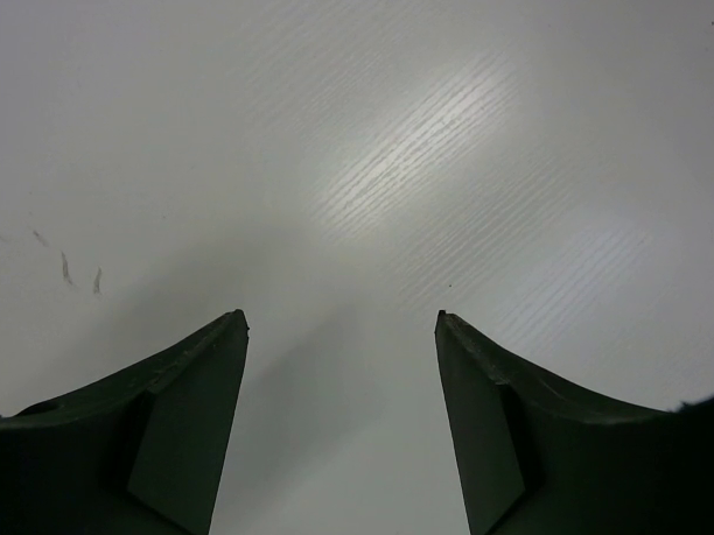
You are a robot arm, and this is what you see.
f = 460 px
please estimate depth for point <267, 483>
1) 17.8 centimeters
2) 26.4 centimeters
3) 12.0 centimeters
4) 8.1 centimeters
2) 26.4 centimeters
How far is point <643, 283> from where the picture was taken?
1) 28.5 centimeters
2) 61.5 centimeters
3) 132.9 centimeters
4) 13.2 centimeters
1) 28.5 centimeters
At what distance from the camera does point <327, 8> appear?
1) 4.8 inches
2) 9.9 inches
2) 9.9 inches
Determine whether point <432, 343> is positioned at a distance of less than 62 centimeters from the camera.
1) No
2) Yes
2) Yes
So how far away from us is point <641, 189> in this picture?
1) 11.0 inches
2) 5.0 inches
1) 11.0 inches
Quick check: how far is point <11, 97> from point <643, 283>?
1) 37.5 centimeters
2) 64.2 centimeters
1) 37.5 centimeters
